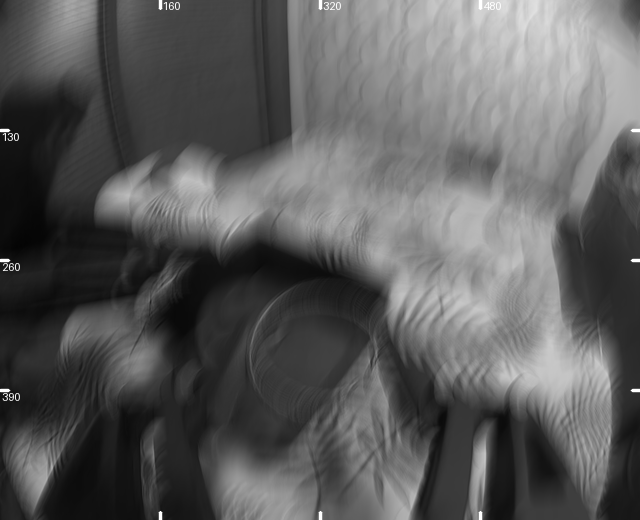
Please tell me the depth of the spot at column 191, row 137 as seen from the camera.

860 mm

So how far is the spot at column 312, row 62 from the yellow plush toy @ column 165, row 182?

1808 mm

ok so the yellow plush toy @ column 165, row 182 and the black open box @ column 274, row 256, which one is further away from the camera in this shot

the yellow plush toy

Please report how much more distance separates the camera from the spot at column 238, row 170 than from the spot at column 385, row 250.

255 mm

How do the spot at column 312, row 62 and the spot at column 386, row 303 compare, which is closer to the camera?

the spot at column 386, row 303

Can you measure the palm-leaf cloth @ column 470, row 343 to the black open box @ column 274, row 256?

189 mm

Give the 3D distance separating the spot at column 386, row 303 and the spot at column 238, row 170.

933 mm

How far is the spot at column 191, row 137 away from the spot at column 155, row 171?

375 mm

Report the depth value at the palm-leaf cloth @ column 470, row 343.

197 mm

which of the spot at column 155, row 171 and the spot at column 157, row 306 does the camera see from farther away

the spot at column 155, row 171

